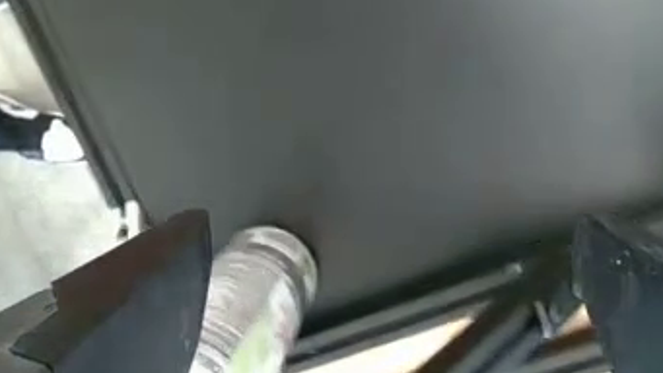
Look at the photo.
(1) the 3d offset from hand to the pale can at (249, 307) in hand frame
I need it in inches.
Solution: 1.8 inches to the left; 4.4 inches down; 5.3 inches forward
